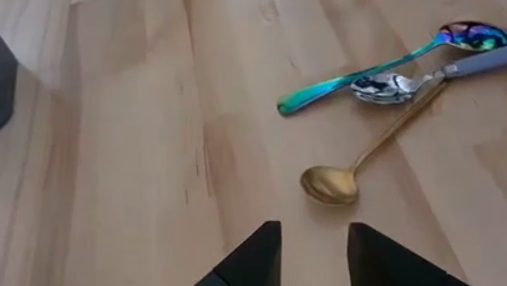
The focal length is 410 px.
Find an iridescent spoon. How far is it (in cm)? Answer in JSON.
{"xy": [471, 35], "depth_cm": 32.4}
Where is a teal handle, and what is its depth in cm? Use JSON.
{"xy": [294, 101], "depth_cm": 32.4}
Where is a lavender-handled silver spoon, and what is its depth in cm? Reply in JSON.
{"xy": [383, 89], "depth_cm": 31.0}
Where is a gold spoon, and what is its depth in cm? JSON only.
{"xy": [329, 185], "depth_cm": 26.7}
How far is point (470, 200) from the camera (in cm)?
26.1
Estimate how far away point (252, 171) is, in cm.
30.2
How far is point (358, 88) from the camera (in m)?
0.311
